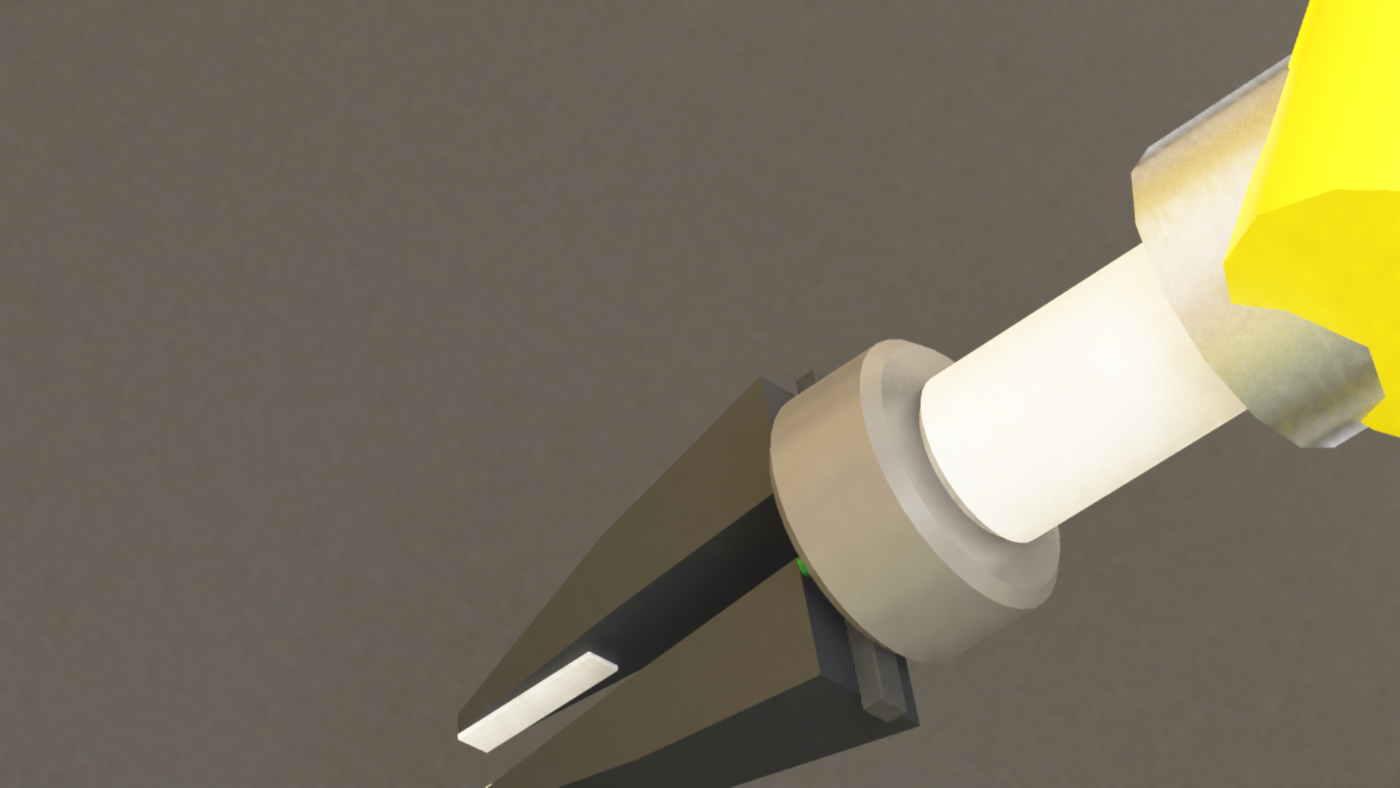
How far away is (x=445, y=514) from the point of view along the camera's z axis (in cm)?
118.0

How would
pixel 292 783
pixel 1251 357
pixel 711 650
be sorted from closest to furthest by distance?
pixel 1251 357 < pixel 711 650 < pixel 292 783

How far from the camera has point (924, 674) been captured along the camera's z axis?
1155 millimetres

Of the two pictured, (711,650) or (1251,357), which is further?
(711,650)

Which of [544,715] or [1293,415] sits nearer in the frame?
[1293,415]

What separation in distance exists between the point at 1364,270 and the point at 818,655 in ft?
0.503

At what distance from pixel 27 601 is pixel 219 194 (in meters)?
0.136

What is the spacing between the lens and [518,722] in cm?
99.8

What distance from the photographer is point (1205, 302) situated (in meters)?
0.862

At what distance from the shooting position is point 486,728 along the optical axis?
0.998 m

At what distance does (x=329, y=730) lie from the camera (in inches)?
45.24

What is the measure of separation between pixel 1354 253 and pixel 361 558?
1.356ft

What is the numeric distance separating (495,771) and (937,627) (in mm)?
253

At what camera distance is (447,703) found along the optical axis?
1153 millimetres

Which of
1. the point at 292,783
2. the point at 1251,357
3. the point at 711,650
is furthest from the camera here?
the point at 292,783

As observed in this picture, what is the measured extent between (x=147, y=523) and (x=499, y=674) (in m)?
0.214

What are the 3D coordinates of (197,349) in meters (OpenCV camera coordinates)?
(-0.140, -0.012, 1.206)

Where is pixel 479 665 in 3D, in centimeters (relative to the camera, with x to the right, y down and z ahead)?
(-5.9, 7.2, 115.8)

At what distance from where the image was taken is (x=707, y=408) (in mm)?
1195

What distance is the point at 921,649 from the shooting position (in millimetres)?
924

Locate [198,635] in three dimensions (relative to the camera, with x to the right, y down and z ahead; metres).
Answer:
(-0.134, 0.065, 1.163)

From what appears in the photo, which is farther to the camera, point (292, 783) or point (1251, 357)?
point (292, 783)

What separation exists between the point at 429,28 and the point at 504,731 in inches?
12.53
